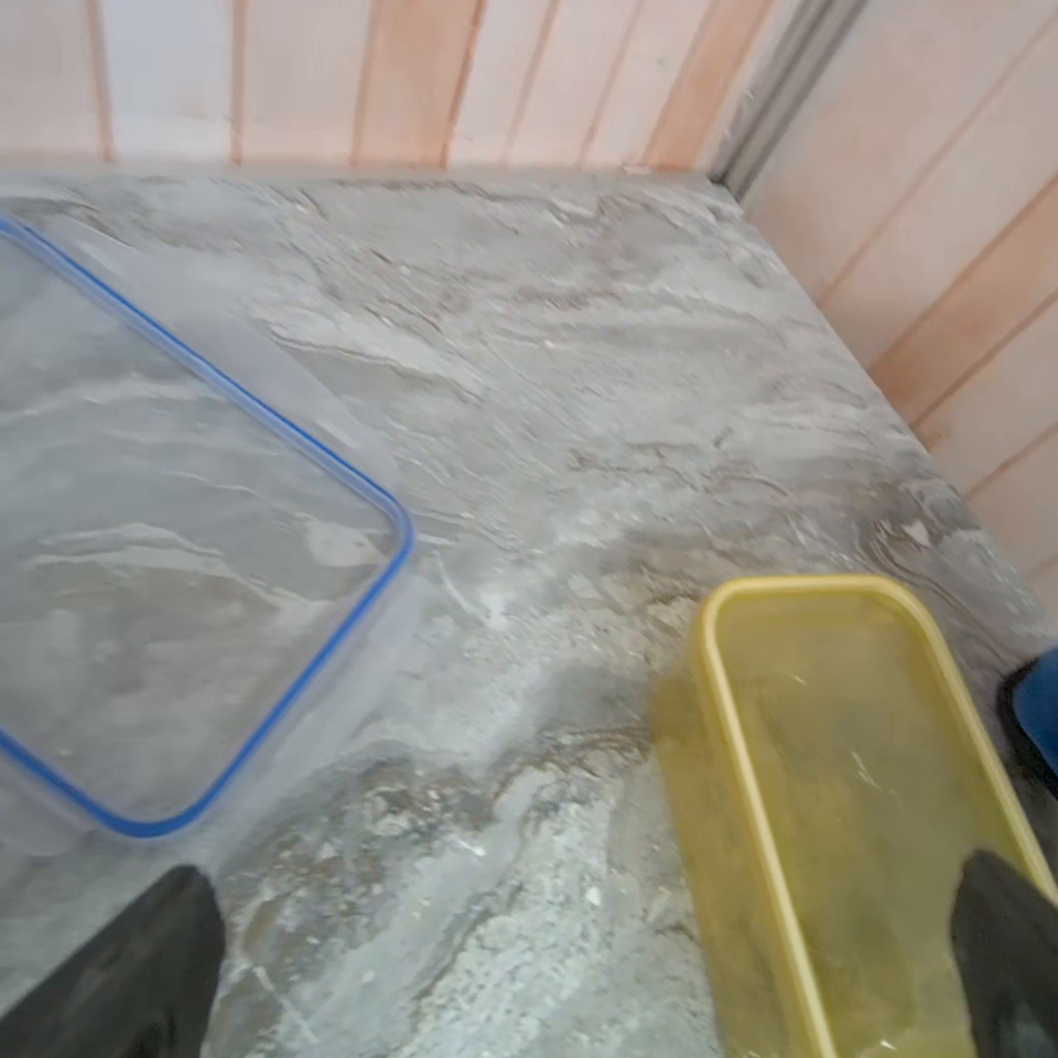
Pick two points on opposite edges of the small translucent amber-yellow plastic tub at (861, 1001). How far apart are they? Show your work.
Actual size ≈ 12.6 cm
Edges: (690, 884), (1020, 811)
Apparent size = √((1020 - 690)² + (884 - 811)²) = 338 px
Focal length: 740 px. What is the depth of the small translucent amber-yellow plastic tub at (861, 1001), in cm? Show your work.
Depth = focal length × actual size / apparent size = 740 × 12.6 / 338 = 27.6 cm
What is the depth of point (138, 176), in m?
0.372
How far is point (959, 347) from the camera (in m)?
0.555
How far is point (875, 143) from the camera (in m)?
0.562
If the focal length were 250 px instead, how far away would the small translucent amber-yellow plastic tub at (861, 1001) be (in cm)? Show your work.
Depth = focal length × actual size / apparent size = 250 × 12.6 / 338 = 9.3 cm
